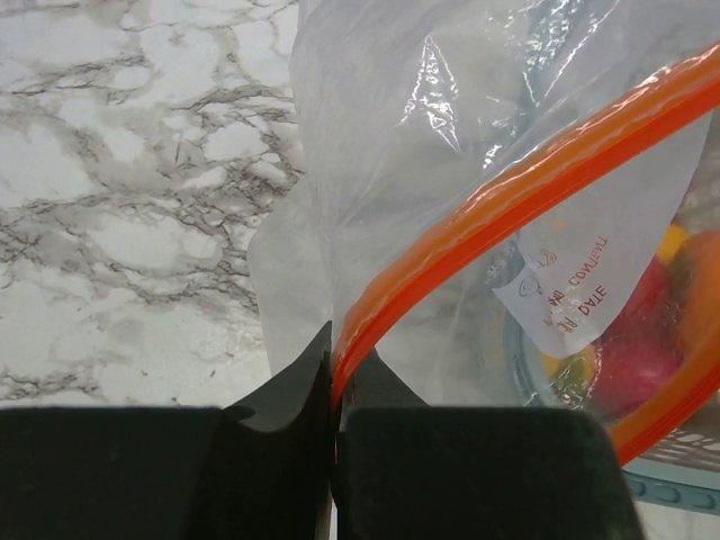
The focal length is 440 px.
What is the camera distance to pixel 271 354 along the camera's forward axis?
1.187 feet

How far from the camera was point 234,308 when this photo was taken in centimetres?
37.0

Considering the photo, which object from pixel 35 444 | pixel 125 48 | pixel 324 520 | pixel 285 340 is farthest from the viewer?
pixel 125 48

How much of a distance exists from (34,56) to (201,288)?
29.2cm

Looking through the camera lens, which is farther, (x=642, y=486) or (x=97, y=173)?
(x=97, y=173)

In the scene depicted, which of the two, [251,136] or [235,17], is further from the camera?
[235,17]

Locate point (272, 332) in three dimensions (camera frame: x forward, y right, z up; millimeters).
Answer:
(367, -76, -47)

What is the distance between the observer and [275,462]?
47 mm

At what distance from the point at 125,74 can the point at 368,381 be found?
45.8 centimetres

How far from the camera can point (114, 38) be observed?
1.417 feet

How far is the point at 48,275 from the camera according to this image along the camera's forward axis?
0.37 metres

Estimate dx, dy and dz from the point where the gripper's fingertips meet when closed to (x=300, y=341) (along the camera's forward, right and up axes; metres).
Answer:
(0.217, -0.045, -0.036)

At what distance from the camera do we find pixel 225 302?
371 millimetres

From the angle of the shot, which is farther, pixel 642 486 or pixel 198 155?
pixel 198 155

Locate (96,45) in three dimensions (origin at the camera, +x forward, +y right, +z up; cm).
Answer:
(42.9, -26.4, 22.7)

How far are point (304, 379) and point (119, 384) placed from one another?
0.32 metres

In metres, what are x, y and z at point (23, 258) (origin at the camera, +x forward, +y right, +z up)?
(0.374, -0.292, 0.015)

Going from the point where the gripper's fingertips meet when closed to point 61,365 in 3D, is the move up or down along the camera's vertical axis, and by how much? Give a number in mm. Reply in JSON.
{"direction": "down", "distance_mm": 54}

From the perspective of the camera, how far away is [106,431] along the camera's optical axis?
3.2 cm

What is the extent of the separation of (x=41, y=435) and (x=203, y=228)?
0.38 m

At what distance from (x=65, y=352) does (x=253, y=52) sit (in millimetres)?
323

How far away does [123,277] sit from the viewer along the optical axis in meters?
0.37

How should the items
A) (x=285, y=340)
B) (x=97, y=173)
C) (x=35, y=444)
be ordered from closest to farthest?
(x=35, y=444) < (x=285, y=340) < (x=97, y=173)

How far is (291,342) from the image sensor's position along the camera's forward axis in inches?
14.39

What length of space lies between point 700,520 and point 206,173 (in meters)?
0.50

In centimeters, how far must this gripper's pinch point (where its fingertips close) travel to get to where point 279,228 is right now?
25.6

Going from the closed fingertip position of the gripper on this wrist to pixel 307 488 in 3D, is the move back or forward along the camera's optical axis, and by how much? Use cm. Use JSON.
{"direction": "back", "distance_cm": 9.1}
